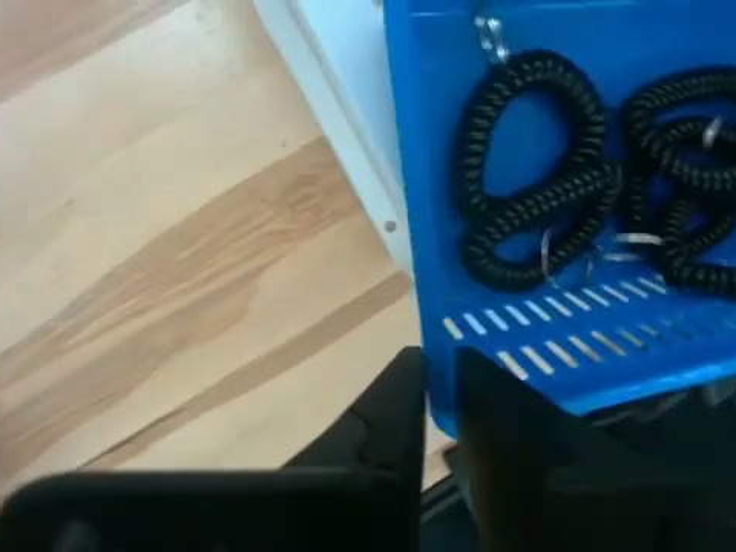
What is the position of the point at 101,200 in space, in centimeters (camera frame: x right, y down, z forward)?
(-13.7, -3.9, 26.5)

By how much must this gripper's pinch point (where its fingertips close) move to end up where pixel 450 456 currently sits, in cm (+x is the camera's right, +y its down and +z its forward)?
(3.9, 10.2, 22.2)

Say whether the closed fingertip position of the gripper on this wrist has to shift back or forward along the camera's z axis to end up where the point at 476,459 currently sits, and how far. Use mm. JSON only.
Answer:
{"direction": "back", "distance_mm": 24}

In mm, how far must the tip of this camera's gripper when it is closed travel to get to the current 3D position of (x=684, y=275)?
102

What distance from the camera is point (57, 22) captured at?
246mm

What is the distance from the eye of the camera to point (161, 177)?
26.8cm

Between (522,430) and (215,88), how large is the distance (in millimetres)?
252

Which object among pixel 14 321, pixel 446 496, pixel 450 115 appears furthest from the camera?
pixel 446 496

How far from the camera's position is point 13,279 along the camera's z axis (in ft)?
0.868

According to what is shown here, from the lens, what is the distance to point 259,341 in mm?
296

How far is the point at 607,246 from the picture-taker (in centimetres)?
17.0

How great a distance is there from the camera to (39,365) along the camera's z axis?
10.84 inches

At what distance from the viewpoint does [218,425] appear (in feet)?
0.988

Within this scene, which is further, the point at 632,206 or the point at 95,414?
the point at 95,414

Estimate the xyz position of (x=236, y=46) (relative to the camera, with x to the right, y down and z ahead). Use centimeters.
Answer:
(-6.8, -11.9, 26.2)

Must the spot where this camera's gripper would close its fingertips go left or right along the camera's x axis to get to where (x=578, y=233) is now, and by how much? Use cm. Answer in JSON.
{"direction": "right", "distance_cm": 5.3}

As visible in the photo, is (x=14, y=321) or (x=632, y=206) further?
(x=14, y=321)

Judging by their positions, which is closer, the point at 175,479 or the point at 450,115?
the point at 175,479

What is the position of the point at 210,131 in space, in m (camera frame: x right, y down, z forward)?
(-0.083, -0.077, 0.268)

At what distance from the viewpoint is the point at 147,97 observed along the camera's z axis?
0.259 meters

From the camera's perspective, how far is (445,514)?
1.102 ft

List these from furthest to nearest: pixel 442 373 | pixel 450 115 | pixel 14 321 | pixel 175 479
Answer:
1. pixel 14 321
2. pixel 450 115
3. pixel 442 373
4. pixel 175 479

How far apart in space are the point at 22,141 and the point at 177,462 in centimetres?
19.2

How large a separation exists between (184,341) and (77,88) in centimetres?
14.0

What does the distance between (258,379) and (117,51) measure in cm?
18.9
